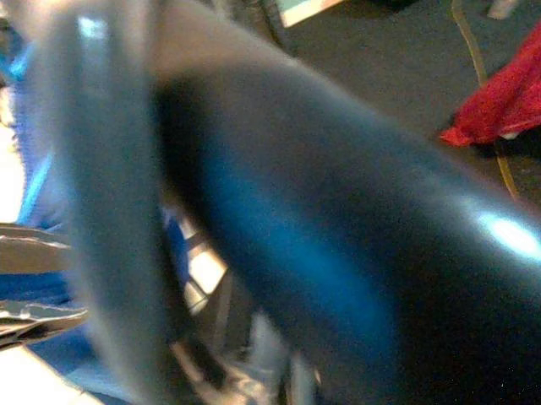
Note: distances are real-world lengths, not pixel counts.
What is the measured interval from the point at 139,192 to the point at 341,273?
51 millimetres

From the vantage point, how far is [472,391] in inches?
2.49

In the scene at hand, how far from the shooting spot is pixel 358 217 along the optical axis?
68 mm

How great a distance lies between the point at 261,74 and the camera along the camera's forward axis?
8.6cm

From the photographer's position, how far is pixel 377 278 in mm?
65

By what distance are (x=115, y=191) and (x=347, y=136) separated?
5.5 cm

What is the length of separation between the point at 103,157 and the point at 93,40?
0.084 ft

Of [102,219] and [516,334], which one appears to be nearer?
[516,334]

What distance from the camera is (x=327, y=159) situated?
7.3 centimetres

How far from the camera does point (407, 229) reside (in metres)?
0.064

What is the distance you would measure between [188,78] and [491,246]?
0.074m

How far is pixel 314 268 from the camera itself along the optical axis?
0.228ft

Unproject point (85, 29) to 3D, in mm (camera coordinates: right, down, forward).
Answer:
(-40, -37, 75)

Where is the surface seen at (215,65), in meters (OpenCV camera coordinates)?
(-0.014, -0.034, 0.086)

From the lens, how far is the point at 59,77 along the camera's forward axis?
0.231ft

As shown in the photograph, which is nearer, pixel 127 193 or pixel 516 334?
pixel 516 334

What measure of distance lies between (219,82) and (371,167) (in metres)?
0.042

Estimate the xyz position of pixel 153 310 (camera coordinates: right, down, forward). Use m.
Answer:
(-0.031, 0.030, 0.092)

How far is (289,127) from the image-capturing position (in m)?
0.078

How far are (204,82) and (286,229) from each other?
4.2cm

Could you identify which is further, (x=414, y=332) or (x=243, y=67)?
(x=243, y=67)
